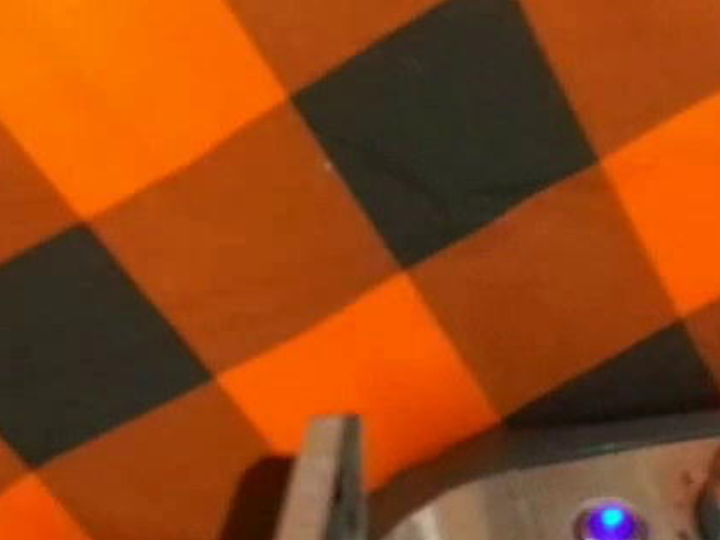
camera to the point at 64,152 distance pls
around 0.21 m

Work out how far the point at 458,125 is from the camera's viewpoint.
around 0.21 m

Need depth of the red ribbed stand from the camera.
red ribbed stand not visible

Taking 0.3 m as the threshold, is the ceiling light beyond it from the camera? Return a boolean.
not in the image

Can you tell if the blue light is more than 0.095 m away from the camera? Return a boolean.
true

